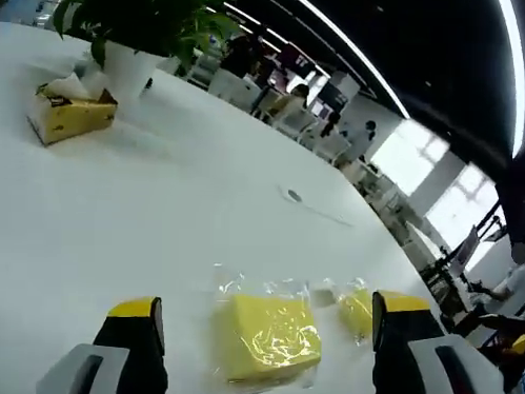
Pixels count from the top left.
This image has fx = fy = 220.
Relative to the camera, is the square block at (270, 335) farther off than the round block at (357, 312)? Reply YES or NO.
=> NO
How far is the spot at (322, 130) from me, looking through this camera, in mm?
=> Approximately 3148 mm.
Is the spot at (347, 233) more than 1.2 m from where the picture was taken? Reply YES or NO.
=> NO
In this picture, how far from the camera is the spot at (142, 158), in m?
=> Somewhere near 0.298 m.
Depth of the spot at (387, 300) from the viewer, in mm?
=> I'd say 87 mm.
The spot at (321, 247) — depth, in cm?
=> Maybe 42.1 cm.
